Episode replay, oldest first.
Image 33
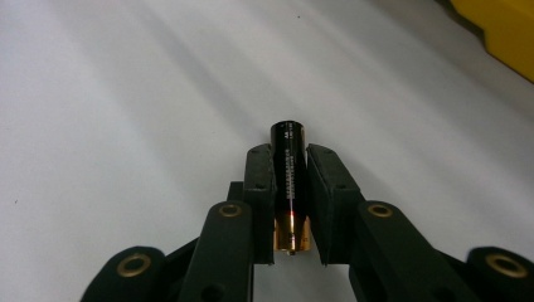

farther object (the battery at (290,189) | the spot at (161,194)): the spot at (161,194)
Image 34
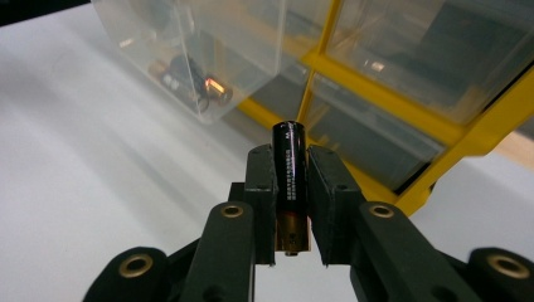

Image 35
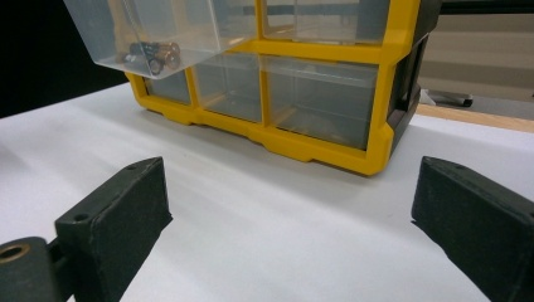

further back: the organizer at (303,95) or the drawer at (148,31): the organizer
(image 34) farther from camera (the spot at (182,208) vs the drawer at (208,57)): the spot at (182,208)
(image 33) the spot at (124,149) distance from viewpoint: 12 centimetres
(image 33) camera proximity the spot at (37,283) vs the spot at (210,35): the spot at (37,283)
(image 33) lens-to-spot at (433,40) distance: 15 centimetres
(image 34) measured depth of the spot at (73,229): 24 centimetres
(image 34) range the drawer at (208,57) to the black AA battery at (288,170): 8 centimetres
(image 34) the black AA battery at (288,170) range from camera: 10 centimetres
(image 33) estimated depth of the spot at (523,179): 11 centimetres
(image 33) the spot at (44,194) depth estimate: 11 centimetres
